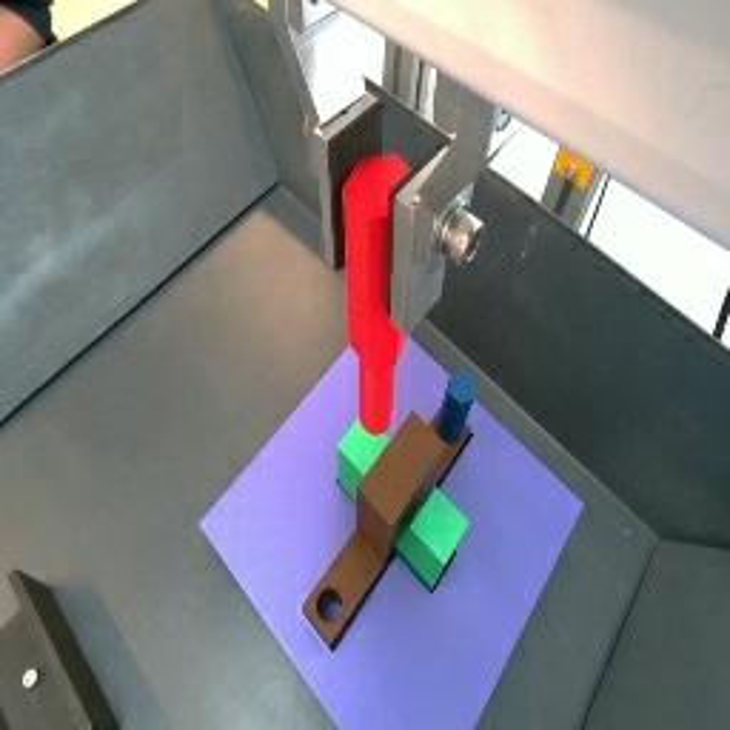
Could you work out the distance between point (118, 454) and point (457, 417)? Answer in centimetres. 33.4 cm
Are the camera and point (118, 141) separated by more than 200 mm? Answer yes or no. yes
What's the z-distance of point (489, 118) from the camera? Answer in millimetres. 95 mm
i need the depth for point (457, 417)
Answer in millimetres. 356 mm
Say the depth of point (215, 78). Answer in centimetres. 55.1 cm
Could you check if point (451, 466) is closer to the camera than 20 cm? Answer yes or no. no
